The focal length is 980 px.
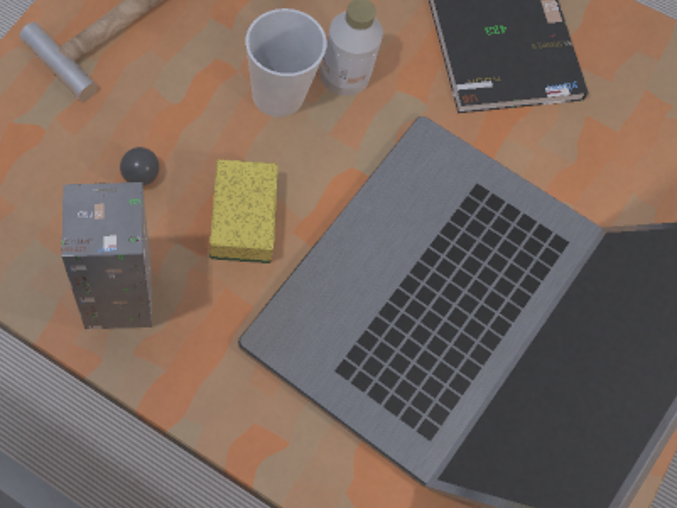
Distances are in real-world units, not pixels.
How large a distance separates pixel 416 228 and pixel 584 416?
267 millimetres

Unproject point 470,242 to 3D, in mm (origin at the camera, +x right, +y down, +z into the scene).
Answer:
(133, -13, 1058)

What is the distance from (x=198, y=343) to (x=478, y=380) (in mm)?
277

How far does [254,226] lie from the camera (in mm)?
1003

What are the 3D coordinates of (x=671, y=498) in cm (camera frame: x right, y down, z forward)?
(57.5, 43.0, 187.1)

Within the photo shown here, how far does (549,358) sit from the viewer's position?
0.978 meters

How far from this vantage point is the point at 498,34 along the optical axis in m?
1.161

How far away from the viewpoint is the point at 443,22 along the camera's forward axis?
3.800 ft

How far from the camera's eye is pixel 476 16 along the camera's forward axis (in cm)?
116.8

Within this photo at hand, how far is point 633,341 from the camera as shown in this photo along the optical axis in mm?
920

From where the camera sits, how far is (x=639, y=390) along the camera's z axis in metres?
0.871

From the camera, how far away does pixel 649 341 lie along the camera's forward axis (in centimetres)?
90.8

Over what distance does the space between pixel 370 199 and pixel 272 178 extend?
0.109m
